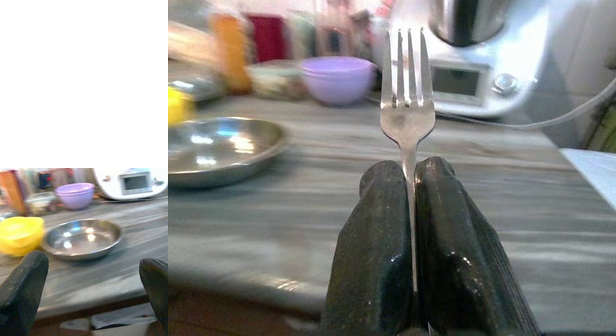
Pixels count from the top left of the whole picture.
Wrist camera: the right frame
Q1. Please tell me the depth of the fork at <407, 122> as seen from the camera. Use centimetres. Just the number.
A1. 12.1

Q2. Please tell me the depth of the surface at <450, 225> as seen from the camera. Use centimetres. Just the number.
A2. 6.3

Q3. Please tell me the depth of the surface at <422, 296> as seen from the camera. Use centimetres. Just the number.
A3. 6.7

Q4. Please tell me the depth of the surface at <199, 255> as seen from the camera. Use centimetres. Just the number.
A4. 21.4

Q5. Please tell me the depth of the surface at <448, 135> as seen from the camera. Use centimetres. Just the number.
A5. 47.6

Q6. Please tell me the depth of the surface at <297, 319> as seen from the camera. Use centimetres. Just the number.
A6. 19.1

